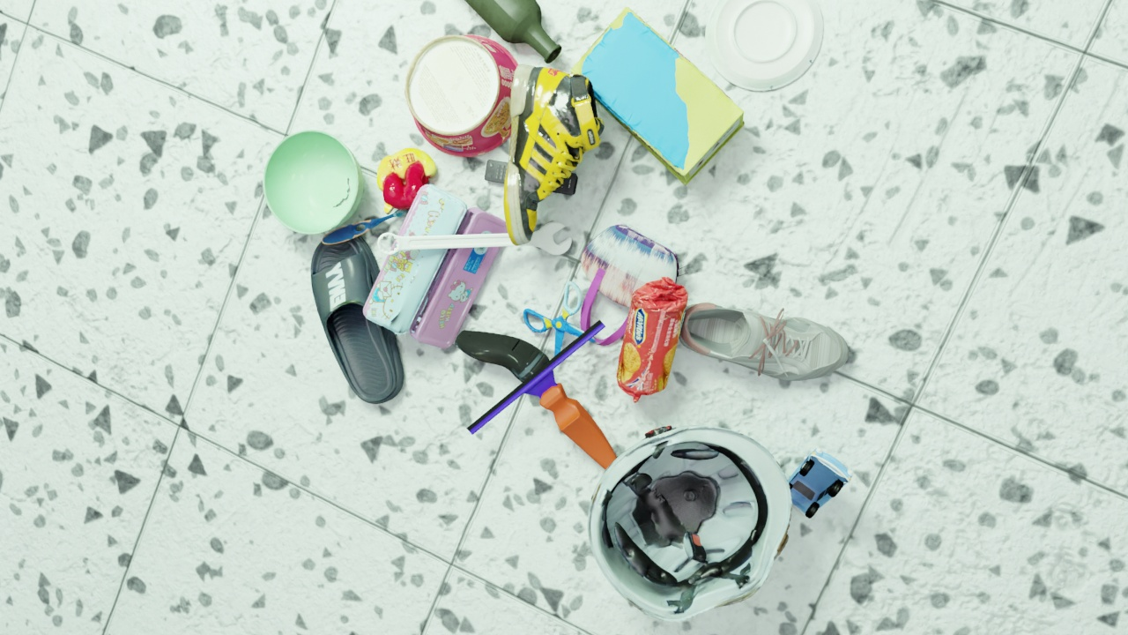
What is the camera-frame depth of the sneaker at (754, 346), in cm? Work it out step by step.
Opposite edges: (684, 318), (846, 363)
Real size across the line of sight ≈ 22.5 cm
Apparent size = sqrt((846 - 684)^2 + (363 - 318)^2) = 168 px
Focal length ≈ 810 px
Depth = focal length * real size / apparent size = 810 * 22.5 / 168 = 108.5 cm
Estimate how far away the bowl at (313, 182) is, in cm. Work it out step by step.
Opposite edges: (313, 130), (313, 234)
Real size across the line of sight ≈ 15.5 cm
Apparent size = 234 - 130 = 104 px
Depth = focal length * real size / apparent size = 810 * 15.5 / 104 = 120.7 cm
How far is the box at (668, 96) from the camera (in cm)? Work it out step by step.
Opposite edges: (596, 39), (716, 153)
Real size across the line of sight ≈ 22.5 cm
Apparent size = sqrt((716 - 596)^2 + (153 - 39)^2) = 166 px
Depth = focal length * real size / apparent size = 810 * 22.5 / 166 = 109.8 cm
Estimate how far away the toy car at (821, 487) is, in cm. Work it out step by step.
Opposite edges: (835, 459), (794, 506)
Real size across the line of sight ≈ 8.2 cm
Apparent size = sqrt((835 - 794)^2 + (506 - 459)^2) = 62 px
Depth = focal length * real size / apparent size = 810 * 8.2 / 62 = 107.1 cm
